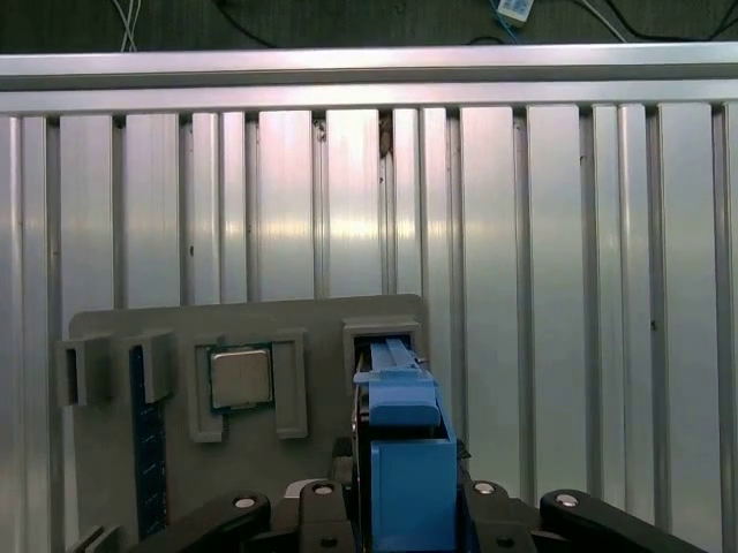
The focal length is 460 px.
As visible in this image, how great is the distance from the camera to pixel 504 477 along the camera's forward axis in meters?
0.269

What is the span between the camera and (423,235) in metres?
0.274

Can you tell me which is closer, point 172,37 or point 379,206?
point 379,206

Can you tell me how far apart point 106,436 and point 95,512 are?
1.76 inches

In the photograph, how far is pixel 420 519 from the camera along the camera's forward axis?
111mm

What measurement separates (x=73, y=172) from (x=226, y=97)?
10.3cm

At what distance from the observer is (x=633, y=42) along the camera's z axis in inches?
44.44

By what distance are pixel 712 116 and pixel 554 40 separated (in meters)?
1.013

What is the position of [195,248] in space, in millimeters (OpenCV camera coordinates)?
(-102, -20, 273)

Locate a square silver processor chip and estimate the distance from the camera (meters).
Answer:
(240,378), 0.252 meters

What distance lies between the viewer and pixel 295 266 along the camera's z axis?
271 millimetres

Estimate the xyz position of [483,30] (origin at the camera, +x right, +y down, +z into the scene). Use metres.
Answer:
(0.289, -0.619, 1.117)

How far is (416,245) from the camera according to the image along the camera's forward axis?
0.272 meters

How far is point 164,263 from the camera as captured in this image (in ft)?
0.890

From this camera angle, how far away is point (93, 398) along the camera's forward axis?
0.801ft

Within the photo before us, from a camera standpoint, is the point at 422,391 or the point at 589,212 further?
the point at 589,212

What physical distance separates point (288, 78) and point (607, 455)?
0.296 m
